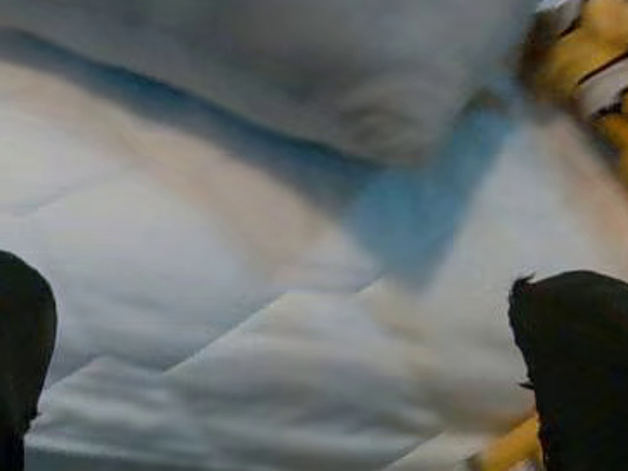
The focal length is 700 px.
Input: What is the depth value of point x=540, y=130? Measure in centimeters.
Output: 42.9 centimeters.
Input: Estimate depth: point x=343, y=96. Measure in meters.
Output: 0.311 meters.
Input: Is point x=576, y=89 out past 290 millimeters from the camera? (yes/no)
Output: Yes.
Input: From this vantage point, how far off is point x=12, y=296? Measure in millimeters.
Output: 87 millimeters.
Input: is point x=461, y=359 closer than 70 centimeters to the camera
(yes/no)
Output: Yes.
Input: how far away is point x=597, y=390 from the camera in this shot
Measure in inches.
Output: 3.4 inches.
